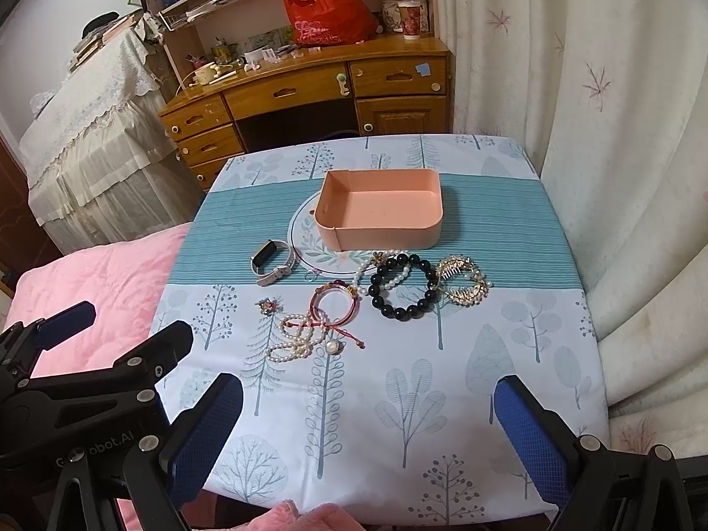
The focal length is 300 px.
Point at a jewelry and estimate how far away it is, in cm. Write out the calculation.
Location: (449, 266)
Opposite edges: (441, 260), (481, 300)
Span in the image = sqrt((481 - 441)^2 + (300 - 260)^2) = 57 px
Physical span ≈ 8.0 cm
Depth = focal length * physical span / span in the image = 300 * 8.0 / 57 = 42.1 cm
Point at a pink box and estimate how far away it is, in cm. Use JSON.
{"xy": [364, 208], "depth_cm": 50.6}
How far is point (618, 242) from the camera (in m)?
0.313
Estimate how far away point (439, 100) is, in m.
1.005
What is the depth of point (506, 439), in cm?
29.7
